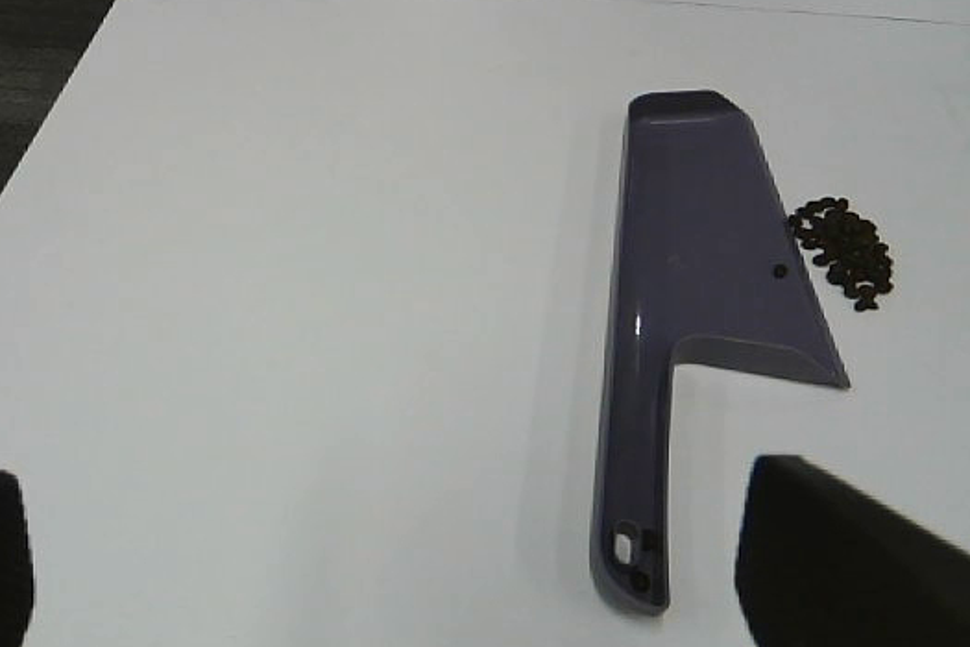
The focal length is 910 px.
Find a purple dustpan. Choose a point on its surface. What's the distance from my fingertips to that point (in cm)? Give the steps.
Where the fingertips would meet: pixel (380, 526), depth ~ 12.1 cm
Purple dustpan: pixel (697, 237), depth ~ 52.1 cm
Ahead = object depth - fingertip depth = 52.1 - 12.1 = 40.0 cm
Right of the fingertips ~ 18.0 cm
Down from the fingertips ~ -6.0 cm
Total distance = sqrt(ahead**2 + right**2 + down**2) = sqrt(40.0**2 + 18.0**2 + (-6.0)**2) = 44.3 cm
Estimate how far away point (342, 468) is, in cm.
42.3
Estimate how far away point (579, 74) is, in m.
0.625
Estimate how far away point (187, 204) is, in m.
0.532
